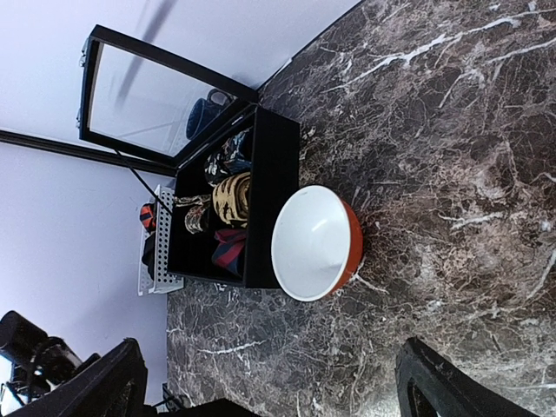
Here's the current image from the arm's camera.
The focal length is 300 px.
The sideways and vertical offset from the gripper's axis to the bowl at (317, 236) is 53 mm right and 86 mm down.
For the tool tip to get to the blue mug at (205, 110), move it 108 mm left, 33 mm up and 427 mm forward.
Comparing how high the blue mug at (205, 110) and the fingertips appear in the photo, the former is higher.
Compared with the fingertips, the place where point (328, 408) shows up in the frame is lower.
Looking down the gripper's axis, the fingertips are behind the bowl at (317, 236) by 229 mm.
